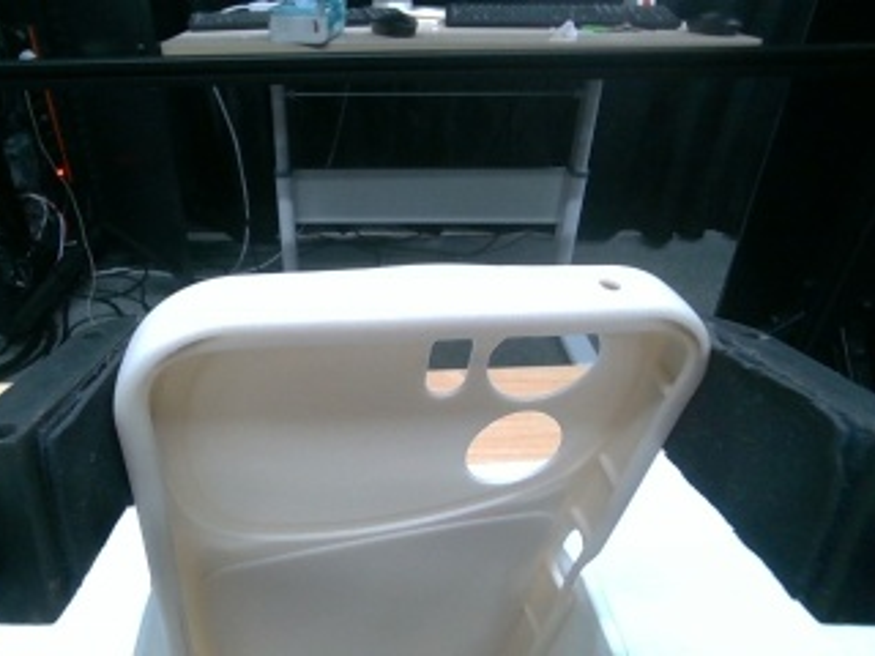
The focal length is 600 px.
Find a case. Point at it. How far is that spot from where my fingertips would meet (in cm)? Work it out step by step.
Where the fingertips would meet: pixel (408, 362), depth ~ 11.2 cm
Case: pixel (400, 463), depth ~ 9.5 cm
Forward = object depth - fingertip depth = 9.5 - 11.2 = -1.7 cm
Right of the fingertips ~ -0.3 cm
Down from the fingertips ~ 1.5 cm
Straight-line distance = sqrt(forward**2 + right**2 + down**2) = sqrt((-1.7)**2 + (-0.3)**2 + 1.5**2) = 2.3 cm
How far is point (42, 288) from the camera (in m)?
1.657
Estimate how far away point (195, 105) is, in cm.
154.7
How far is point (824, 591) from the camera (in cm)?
7.2
